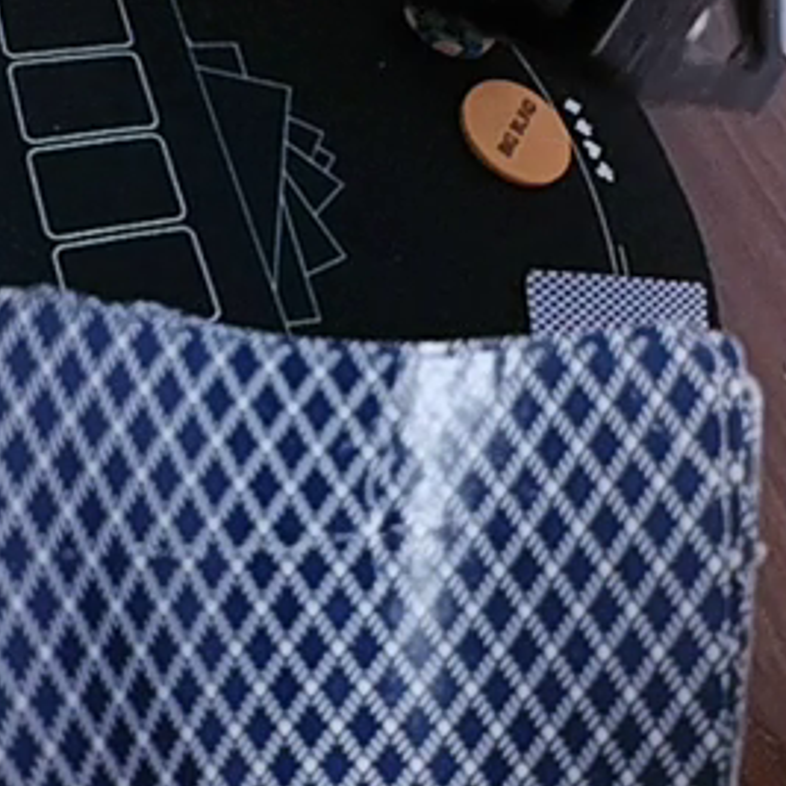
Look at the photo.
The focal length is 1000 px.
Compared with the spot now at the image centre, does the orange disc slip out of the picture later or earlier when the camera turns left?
earlier
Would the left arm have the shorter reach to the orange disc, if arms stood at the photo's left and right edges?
no
